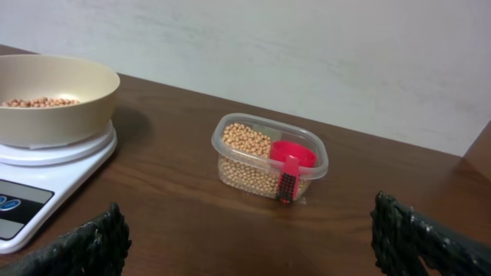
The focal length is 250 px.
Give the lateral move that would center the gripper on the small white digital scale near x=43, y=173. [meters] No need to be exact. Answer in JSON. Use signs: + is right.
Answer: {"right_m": -0.22}
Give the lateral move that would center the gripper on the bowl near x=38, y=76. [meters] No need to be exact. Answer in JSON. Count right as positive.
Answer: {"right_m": -0.29}
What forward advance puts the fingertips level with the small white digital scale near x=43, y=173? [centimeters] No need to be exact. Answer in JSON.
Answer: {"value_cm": 16}
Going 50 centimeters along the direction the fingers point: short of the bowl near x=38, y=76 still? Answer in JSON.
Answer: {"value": false}
